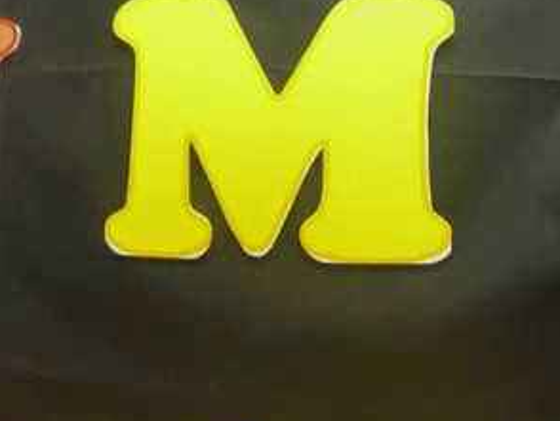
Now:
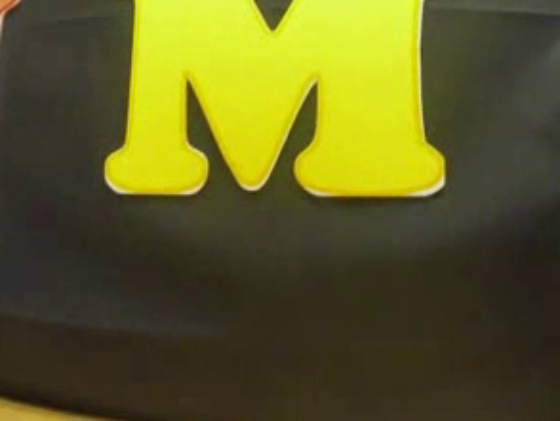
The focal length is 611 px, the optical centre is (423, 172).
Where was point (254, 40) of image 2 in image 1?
[259, 104]
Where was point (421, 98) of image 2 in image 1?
[428, 165]
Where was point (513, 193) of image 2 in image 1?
[517, 259]
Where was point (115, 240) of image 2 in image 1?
[115, 298]
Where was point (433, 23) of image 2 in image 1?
[440, 89]
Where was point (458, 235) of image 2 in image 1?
[461, 300]
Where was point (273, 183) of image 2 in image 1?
[278, 250]
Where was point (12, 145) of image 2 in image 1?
[8, 198]
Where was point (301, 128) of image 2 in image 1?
[307, 195]
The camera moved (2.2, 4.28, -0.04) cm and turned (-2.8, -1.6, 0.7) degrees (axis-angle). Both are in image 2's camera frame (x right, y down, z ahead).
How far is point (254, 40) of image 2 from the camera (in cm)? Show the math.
In image 1: (259, 104)
Lens distortion: too large to triangulate
Estimated depth ≈ 55.7 cm
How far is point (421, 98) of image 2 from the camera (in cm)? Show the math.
In image 1: (428, 165)
Lens distortion: too large to triangulate
Estimated depth ≈ 57.7 cm
